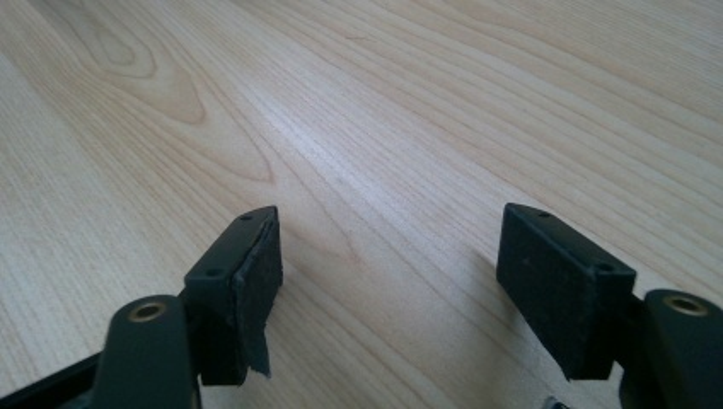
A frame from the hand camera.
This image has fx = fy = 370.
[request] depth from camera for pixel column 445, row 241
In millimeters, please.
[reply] Around 113 mm
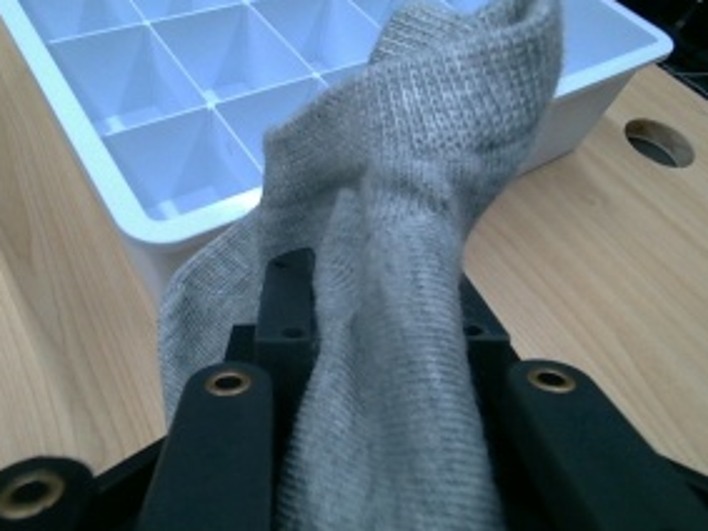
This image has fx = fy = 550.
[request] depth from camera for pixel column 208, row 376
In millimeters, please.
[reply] Around 70 mm
